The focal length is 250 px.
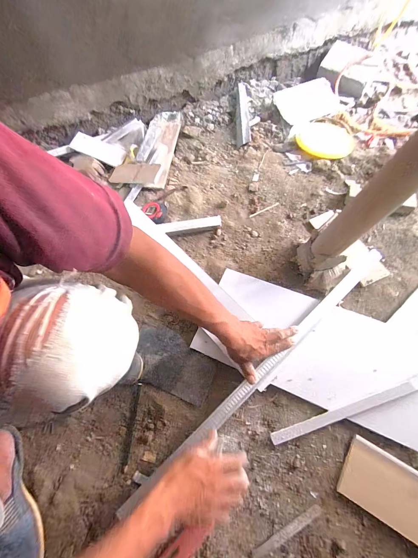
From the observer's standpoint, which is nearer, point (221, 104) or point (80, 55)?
point (80, 55)

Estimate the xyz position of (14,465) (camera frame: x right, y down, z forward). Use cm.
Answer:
(-36.6, 35.0, 46.8)

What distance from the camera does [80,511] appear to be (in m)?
0.457

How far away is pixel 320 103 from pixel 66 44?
948 mm

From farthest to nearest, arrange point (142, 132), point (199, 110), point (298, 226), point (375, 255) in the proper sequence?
point (199, 110) > point (142, 132) > point (298, 226) > point (375, 255)

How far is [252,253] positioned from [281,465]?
1.579ft

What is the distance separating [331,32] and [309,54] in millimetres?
151

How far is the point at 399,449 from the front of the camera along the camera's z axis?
18.29 inches

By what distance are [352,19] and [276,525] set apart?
1761 mm

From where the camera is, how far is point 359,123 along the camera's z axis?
100.3cm

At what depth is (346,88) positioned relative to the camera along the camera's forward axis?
1.057m

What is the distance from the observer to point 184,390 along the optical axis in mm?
535

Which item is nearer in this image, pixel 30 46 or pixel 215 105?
pixel 30 46

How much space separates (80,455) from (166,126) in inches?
40.81

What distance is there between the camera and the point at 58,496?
0.469 meters

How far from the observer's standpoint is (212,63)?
913 millimetres

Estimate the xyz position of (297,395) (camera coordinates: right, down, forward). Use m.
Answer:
(0.180, 0.236, 0.506)

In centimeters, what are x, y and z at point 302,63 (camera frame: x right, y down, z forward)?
(41.2, -94.6, 109.5)

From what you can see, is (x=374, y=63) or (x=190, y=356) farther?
(x=374, y=63)

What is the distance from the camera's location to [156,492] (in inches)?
12.93

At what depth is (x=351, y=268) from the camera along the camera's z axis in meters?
0.613

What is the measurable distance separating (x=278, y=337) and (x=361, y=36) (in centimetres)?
151.3

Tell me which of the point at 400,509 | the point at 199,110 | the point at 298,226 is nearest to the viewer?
the point at 400,509
